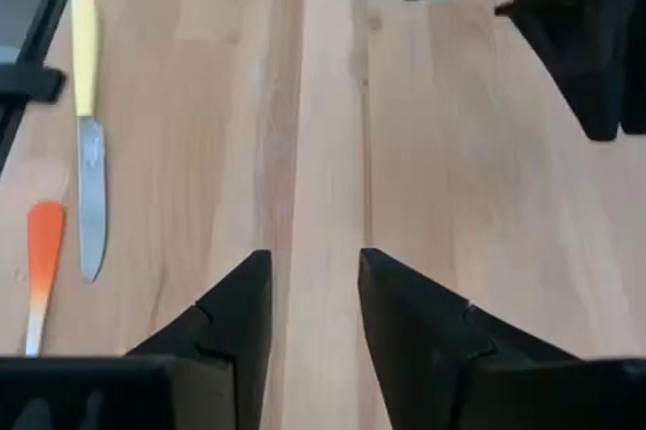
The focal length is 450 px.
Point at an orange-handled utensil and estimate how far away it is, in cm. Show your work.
Location: (46, 214)
Endpoints: (43, 326), (46, 202)
Size in the image = sqrt((46 - 43)^2 + (326 - 202)^2) = 124 px
Actual size ≈ 7.2 cm
Depth = focal length * actual size / size in the image = 450 * 7.2 / 124 = 26.1 cm
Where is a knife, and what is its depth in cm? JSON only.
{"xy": [92, 171], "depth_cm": 27.5}
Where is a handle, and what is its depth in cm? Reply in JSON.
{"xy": [86, 36], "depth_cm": 31.6}
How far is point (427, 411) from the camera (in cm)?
7.0
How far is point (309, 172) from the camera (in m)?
0.28
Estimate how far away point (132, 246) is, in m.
0.26
